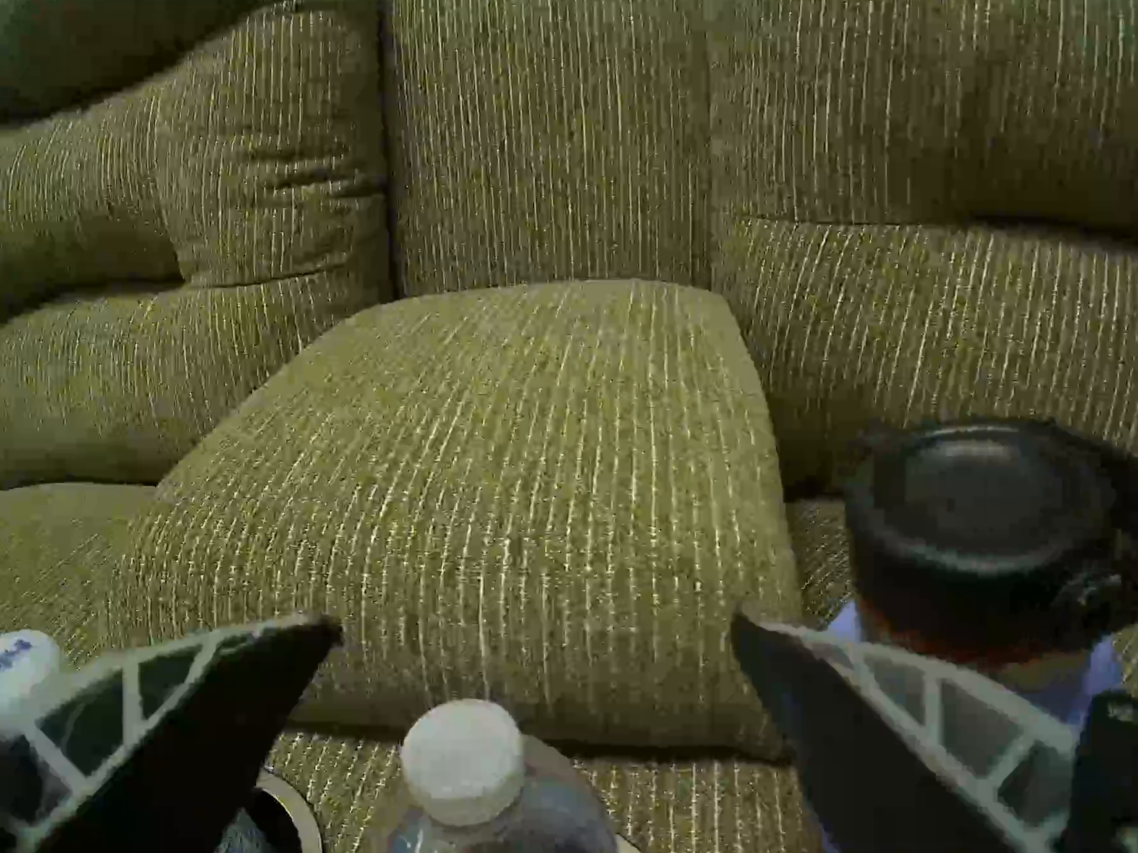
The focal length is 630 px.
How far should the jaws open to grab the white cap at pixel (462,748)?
I'd estimate 2.6 centimetres.
